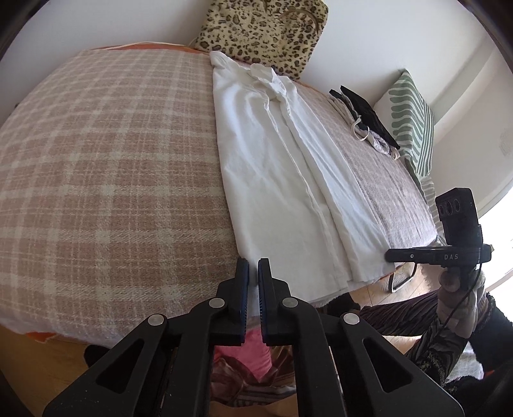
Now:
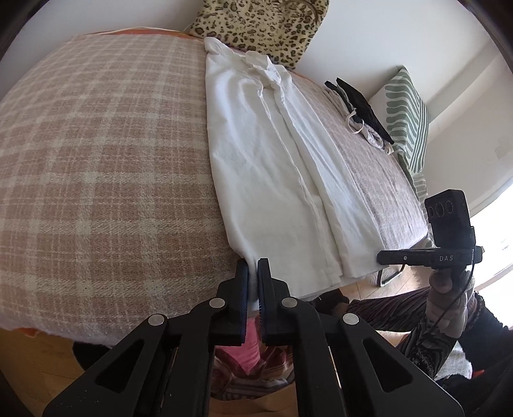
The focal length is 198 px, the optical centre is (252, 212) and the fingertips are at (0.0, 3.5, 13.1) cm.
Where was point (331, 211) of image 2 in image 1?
[338, 218]
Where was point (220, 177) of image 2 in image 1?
[231, 189]
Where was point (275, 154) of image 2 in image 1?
[283, 166]
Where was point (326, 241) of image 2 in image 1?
[333, 247]
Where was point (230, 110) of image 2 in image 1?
[238, 124]
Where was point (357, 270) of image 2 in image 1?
[367, 274]
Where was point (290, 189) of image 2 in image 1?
[298, 199]
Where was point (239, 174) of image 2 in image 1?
[249, 186]
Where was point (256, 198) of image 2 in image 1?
[265, 209]
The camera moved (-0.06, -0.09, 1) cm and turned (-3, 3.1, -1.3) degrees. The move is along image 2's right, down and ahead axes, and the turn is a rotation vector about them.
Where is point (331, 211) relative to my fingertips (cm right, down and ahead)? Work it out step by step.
Match in image 1: (338, 218)
Lens distortion: small
With the camera's turn undone = (338, 218) rotated by (3, -3.1, 1.3) degrees = (325, 209)
Disparity in x = 325 − 331 = -6 px, too small to triangulate
Depth by eye ≈ 18.7 cm
Right of the camera ≈ 7.8 cm
Down from the camera ≈ -0.2 cm
Offset = (right, down, depth) − fingertips = (7.8, -0.2, 18.7) − (0.0, 3.5, 13.1) = (7.8, -3.7, 5.6) cm
Would the fingertips close on that exact spot? no
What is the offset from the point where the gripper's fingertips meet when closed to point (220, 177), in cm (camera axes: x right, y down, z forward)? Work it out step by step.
Match in image 1: (231, 189)
Lens distortion: small
With the camera's turn undone = (231, 189) rotated by (3, -3.1, 1.3) degrees = (221, 178)
Disparity in x = 221 − 220 = 1 px, too small to triangulate
Depth by eye ≈ 15.7 cm
Right of the camera = (x − centre x) × depth / focal length = (220 − 252) × 15.7 / 198 = -2.5 cm
Down from the camera = (y − centre y) × depth / focal length = (177 − 212) × 15.7 / 198 = -2.8 cm
Offset = (right, down, depth) − fingertips = (-2.5, -2.8, 15.7) − (0.0, 3.5, 13.1) = (-2.5, -6.3, 2.6) cm
Would the fingertips close on that exact spot? no
